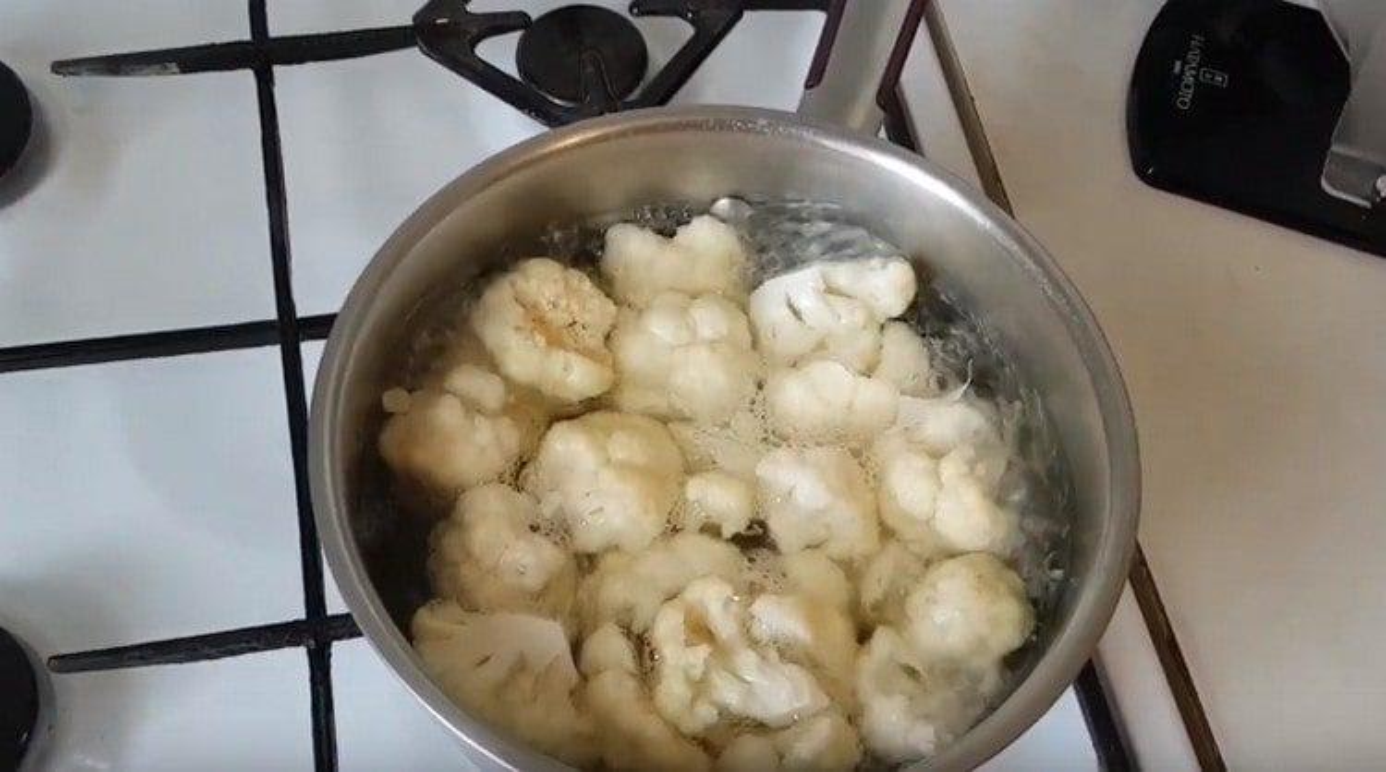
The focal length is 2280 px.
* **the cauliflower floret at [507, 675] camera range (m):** 0.555
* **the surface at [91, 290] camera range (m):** 0.633
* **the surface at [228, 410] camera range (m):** 0.615
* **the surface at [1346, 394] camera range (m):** 0.637
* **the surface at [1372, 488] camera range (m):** 0.622
